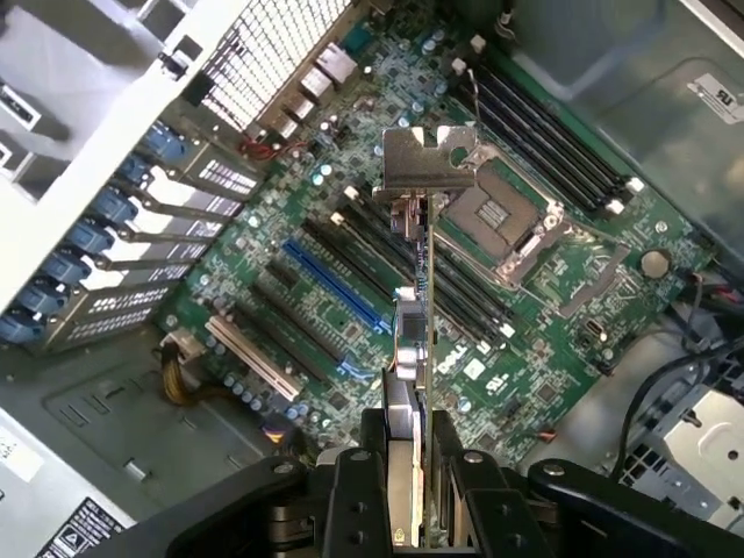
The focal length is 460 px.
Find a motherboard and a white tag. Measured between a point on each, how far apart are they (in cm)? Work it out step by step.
Motherboard: at (300, 278), depth ~ 34.4 cm
White tag: at (19, 458), depth ~ 20.7 cm
Gap in the image plane ~ 13.7 cm
Depth gap = 34.4 - 20.7 = 13.7 cm
Straight-line distance = sqrt(gap in the image plane**2 + depth gap**2) = sqrt(13.7**2 + 13.7**2) = 19.4 cm
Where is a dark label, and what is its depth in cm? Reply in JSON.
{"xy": [88, 526], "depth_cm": 20.8}
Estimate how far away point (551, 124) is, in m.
0.324
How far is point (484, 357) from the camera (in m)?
0.341
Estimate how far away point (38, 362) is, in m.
0.244
